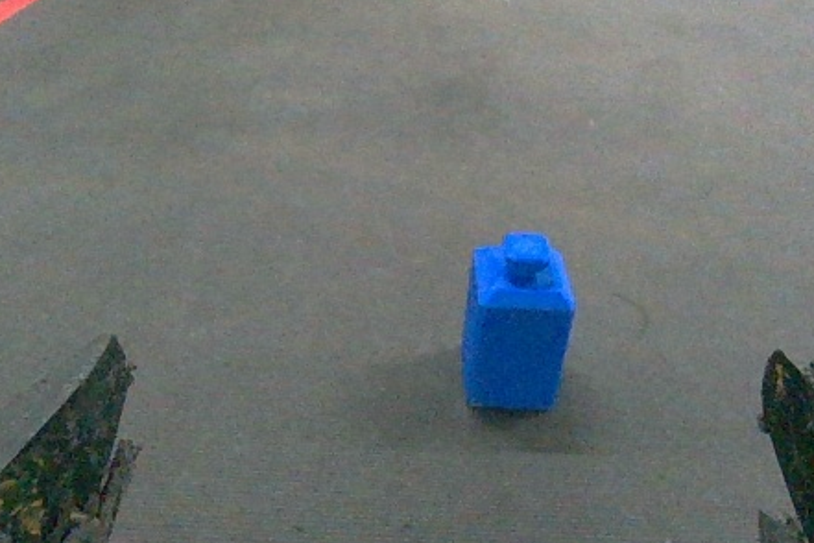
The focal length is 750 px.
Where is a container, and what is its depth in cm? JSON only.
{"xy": [521, 305], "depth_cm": 34.7}
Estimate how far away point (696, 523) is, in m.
0.331
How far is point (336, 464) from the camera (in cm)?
35.1
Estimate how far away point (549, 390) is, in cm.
37.4
